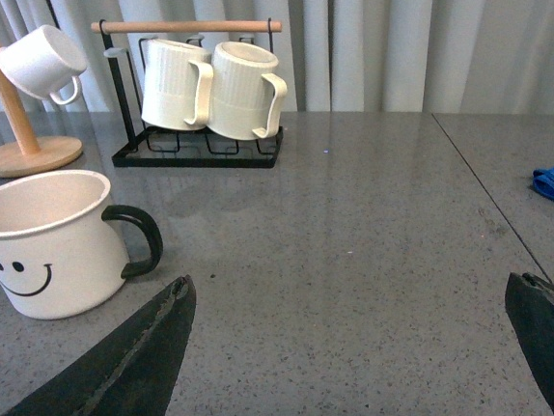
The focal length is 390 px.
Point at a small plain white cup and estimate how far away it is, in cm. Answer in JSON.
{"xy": [179, 71], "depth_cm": 44.1}
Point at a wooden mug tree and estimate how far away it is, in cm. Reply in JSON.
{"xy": [31, 154], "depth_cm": 53.5}
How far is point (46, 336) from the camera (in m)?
0.28
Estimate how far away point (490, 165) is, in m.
0.52
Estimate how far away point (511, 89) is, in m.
0.72
